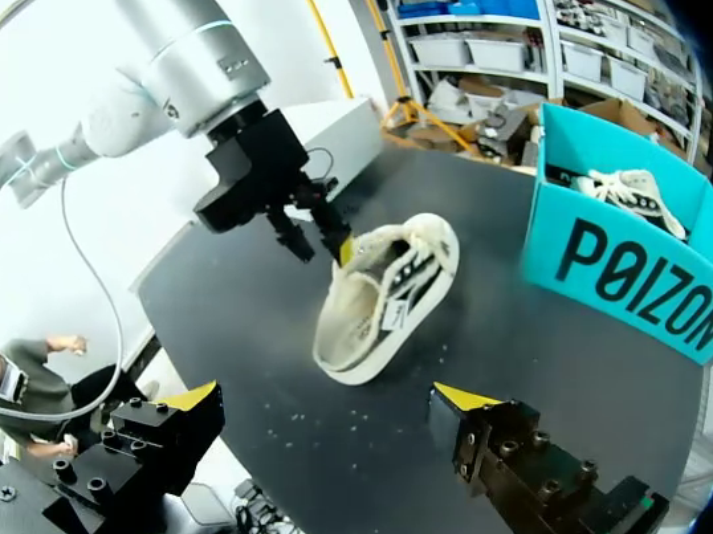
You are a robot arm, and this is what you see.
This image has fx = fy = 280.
A grasp on the shoe at column 398, row 274 requires a jaw opening of about 11.0cm.
